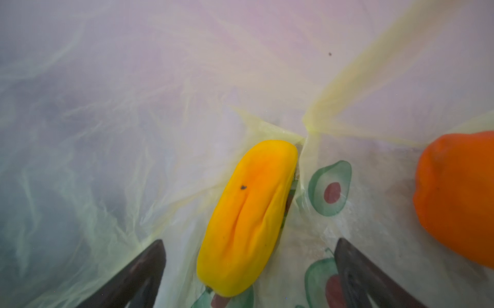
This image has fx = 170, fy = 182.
The long yellow fruit located at x=248, y=213 measures 5.3 centimetres across.
From the lens, the long yellow fruit located at x=248, y=213 is about 12.9 centimetres away.
